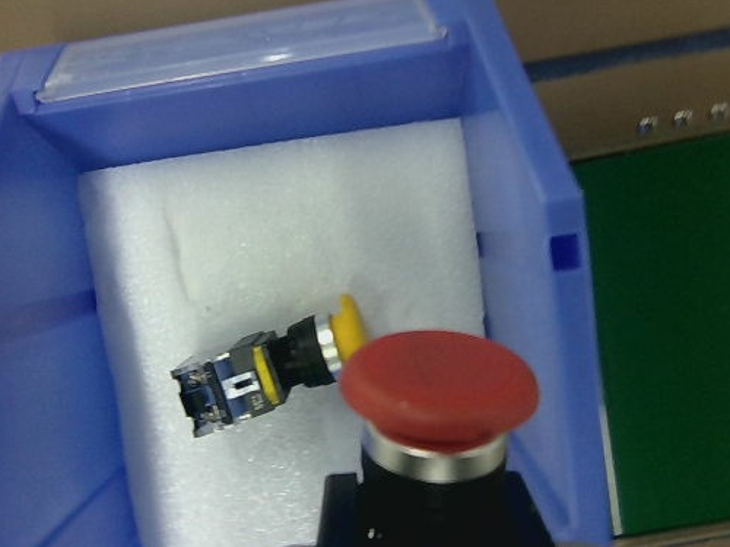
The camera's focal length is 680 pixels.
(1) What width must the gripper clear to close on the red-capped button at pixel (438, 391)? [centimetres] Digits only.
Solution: 3.9
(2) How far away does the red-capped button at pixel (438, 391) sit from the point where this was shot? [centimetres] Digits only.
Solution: 13.1
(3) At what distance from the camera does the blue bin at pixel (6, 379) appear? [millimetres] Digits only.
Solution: 232
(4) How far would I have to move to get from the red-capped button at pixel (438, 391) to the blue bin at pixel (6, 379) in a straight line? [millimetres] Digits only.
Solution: 172
